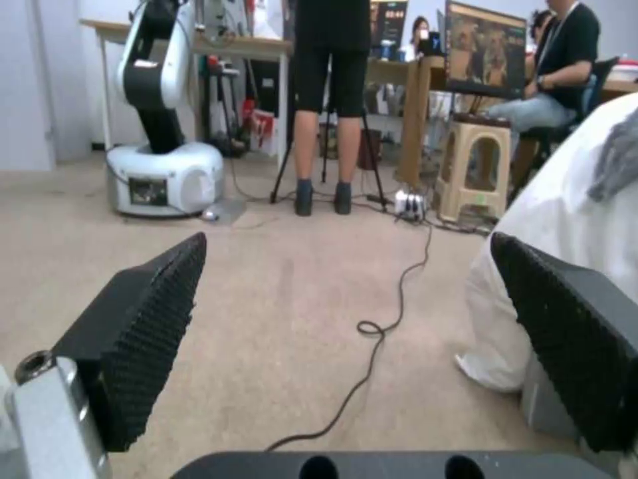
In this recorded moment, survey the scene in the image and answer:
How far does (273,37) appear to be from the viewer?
2.114m

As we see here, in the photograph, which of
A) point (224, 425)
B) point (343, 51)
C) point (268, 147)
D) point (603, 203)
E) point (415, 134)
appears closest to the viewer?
point (603, 203)

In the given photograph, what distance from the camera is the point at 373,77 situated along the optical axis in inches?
104.88

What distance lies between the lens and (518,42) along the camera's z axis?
1.818 meters

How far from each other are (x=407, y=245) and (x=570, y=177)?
96.4cm

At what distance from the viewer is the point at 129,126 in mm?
2594

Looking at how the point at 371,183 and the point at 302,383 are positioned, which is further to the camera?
the point at 371,183

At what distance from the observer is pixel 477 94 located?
1.822 m

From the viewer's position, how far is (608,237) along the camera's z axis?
0.527m

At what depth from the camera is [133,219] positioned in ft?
5.098

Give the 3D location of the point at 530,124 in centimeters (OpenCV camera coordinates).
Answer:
(127.9, -49.9, 195.9)

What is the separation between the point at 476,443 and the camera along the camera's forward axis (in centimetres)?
67.3

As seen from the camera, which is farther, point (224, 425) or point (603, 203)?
point (224, 425)

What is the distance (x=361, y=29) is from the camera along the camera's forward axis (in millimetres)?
1615

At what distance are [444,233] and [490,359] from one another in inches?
39.96

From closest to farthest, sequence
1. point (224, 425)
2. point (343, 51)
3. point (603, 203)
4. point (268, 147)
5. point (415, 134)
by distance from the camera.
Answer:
point (603, 203) → point (224, 425) → point (343, 51) → point (415, 134) → point (268, 147)

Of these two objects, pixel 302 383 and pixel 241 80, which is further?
pixel 241 80

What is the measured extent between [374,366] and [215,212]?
3.479 feet

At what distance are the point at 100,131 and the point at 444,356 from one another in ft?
9.379

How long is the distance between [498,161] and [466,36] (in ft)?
1.783

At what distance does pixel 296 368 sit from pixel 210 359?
0.222m

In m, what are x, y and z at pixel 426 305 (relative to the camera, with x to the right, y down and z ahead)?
(0.372, 0.185, 1.130)

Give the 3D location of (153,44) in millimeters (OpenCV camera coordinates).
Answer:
(-784, -674, 1547)
